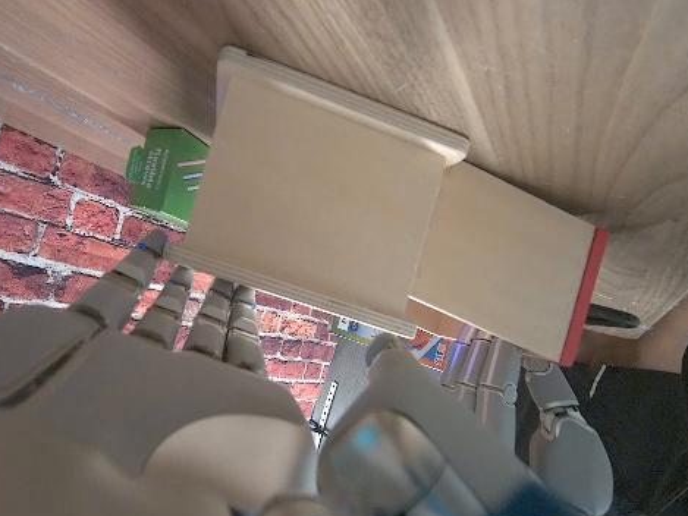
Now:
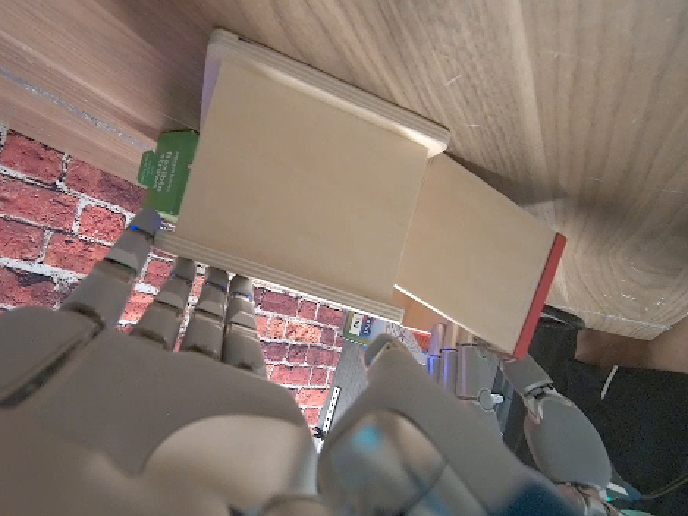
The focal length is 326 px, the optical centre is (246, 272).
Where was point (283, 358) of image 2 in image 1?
[277, 352]
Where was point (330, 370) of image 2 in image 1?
[324, 364]
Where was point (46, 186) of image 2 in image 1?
[40, 180]
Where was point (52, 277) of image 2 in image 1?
[46, 270]
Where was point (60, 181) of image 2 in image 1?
[54, 175]
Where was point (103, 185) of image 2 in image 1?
[97, 179]
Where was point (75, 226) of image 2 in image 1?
[69, 220]
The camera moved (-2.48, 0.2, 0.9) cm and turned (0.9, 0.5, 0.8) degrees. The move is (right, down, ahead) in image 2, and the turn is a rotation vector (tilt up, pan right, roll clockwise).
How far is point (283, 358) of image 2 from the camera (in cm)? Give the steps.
In image 1: (277, 352)
Lens distortion: small
With the camera's turn undone = (277, 352) rotated by (-0.9, -0.5, -0.8) degrees = (275, 357)
Disparity in x = 275 - 283 = -8 px, too small to triangulate
Depth: about 112.3 cm
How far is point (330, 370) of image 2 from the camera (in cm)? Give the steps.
In image 1: (324, 364)
Lens distortion: small, but non-square pixels can throw off triangulation
Depth: about 134.5 cm
